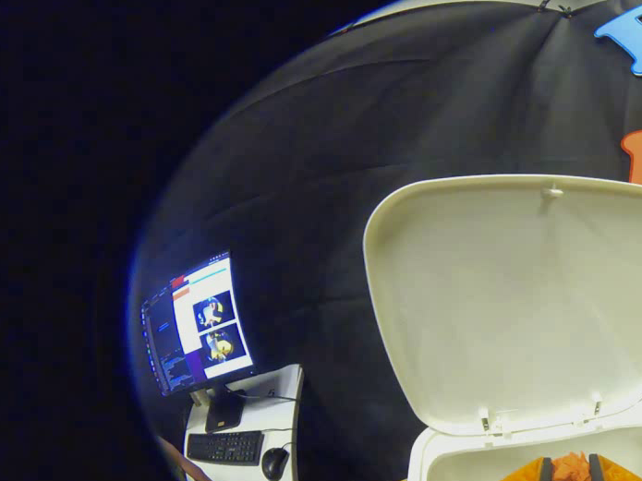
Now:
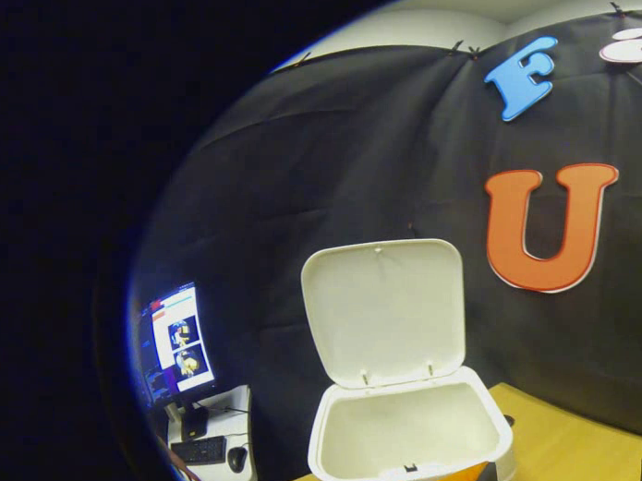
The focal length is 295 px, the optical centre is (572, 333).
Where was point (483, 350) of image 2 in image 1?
hidden
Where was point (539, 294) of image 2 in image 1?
out of view
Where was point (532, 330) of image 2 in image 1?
out of view
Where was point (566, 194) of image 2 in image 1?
out of view
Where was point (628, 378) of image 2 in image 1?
out of view
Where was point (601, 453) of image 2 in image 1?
out of view
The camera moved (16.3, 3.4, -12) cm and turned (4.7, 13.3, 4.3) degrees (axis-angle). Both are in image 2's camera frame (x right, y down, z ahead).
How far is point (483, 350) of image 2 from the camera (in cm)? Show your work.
In image 1: hidden, so can't triangulate
Depth by eye ≈ 69.9 cm
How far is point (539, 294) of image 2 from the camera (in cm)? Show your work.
In image 1: out of view, so can't triangulate
Depth by eye ≈ 56.7 cm
